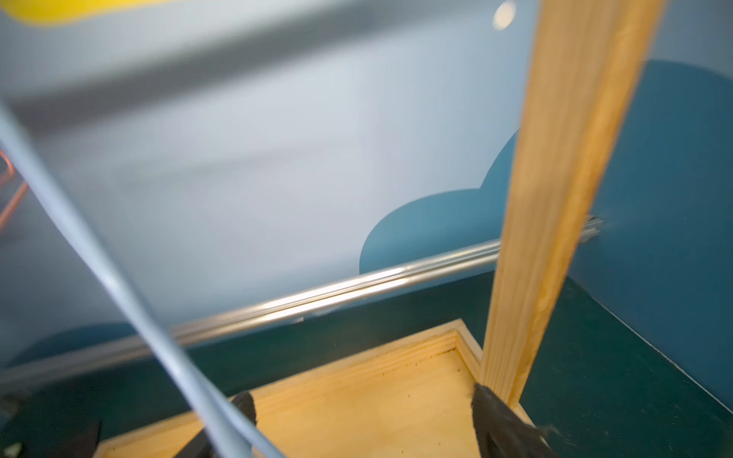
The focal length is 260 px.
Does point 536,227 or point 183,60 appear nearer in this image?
point 536,227

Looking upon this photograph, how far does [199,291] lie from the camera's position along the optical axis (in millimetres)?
469

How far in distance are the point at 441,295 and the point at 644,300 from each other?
30.5 centimetres

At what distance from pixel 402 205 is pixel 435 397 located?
0.904 feet

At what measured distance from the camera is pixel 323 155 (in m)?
0.37

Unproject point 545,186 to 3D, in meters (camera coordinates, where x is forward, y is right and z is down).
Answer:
(0.143, 0.103, -0.033)

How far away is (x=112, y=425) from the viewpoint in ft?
1.41

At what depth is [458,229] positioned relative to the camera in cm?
47.5

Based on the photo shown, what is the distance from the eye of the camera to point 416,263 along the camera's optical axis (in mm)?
480

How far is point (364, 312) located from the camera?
50.7 cm

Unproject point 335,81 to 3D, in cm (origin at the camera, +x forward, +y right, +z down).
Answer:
(32.1, -3.3, -19.6)

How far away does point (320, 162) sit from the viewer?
1.224 ft

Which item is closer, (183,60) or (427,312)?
(183,60)

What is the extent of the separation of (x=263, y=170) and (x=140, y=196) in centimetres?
17.5

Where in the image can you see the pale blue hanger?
(118,285)

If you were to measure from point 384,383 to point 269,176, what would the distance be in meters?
0.34

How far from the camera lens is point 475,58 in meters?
0.33

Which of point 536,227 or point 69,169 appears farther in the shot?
point 69,169
